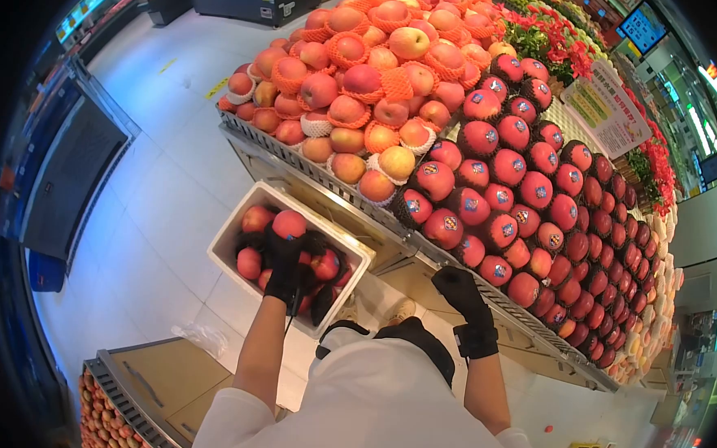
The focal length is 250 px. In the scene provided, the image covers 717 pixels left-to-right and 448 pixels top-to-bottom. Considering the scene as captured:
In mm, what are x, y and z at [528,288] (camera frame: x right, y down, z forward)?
(449, 165, 542)

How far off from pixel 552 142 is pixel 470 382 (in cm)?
66.6

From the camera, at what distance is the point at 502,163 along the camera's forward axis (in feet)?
1.793

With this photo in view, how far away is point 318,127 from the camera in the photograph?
23.32 inches

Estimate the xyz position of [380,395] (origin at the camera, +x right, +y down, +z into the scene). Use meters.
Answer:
(0.026, 0.225, 0.274)

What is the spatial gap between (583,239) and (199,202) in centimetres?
227.7

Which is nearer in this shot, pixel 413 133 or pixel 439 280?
pixel 439 280

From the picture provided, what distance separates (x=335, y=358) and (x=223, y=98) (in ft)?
2.556

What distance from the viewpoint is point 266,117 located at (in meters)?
0.633

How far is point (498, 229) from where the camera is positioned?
1.768ft

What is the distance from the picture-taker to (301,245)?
0.629 meters

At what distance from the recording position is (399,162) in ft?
1.814

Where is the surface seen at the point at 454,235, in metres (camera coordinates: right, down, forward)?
(0.234, 0.027, 0.581)

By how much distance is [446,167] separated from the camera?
0.578 meters

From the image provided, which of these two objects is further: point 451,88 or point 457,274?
point 451,88

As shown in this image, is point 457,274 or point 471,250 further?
point 471,250

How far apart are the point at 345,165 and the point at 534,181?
0.495 meters

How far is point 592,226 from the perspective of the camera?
0.537 m

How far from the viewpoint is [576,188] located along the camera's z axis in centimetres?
50.7

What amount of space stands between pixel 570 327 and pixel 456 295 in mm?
508

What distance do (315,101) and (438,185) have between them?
354 mm
